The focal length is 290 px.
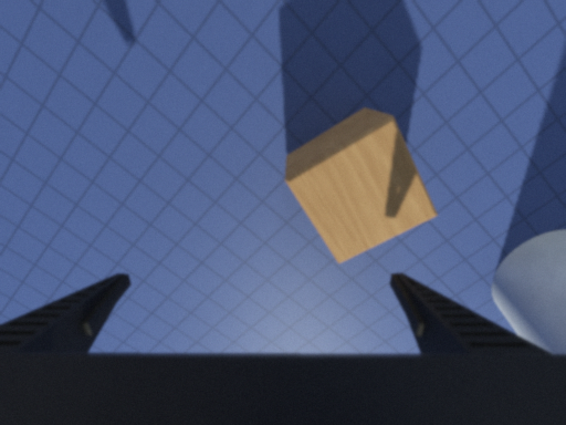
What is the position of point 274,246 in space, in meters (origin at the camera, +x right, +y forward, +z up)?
(-0.005, 0.160, -0.019)

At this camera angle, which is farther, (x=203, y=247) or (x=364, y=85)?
(x=203, y=247)

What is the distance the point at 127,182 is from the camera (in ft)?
0.483

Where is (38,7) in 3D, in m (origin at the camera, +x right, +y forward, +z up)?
(-0.100, 0.118, 0.084)

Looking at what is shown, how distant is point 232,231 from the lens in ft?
0.516

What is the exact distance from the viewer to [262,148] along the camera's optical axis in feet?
0.455

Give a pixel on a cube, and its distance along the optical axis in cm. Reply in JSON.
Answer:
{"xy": [358, 184], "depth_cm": 10.2}

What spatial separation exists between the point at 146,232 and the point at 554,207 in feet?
0.705

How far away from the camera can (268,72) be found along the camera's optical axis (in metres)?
0.125

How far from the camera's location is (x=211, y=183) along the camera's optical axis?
0.146 meters

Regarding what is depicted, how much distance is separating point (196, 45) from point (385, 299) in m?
0.165

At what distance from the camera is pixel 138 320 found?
0.605ft

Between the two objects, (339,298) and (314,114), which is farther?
(339,298)

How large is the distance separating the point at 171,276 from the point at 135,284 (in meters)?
0.024

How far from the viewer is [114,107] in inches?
5.23

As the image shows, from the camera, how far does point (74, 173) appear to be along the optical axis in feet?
0.479

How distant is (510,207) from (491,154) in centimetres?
3.2
